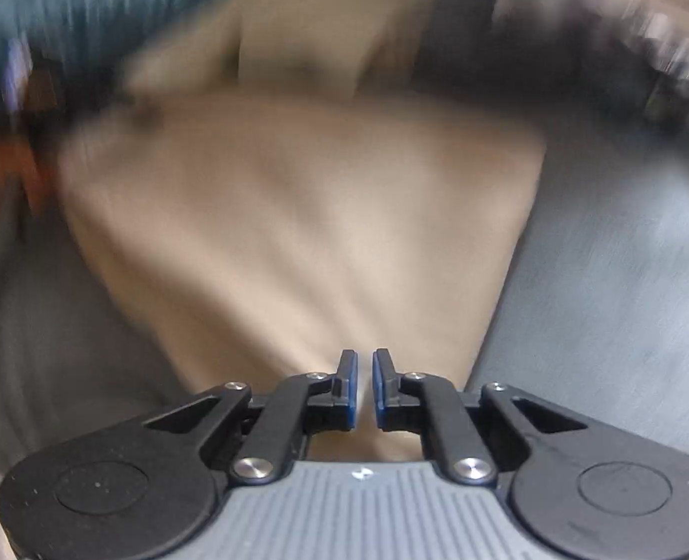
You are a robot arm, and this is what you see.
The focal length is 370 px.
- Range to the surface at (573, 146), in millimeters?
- 265 mm.
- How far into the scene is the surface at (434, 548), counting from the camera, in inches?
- 1.7 in.
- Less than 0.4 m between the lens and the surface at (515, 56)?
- Yes.
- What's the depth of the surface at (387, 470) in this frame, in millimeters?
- 60 mm.
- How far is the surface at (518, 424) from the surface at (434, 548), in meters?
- 0.036 m.
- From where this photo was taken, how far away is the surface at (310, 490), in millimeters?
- 56 mm.
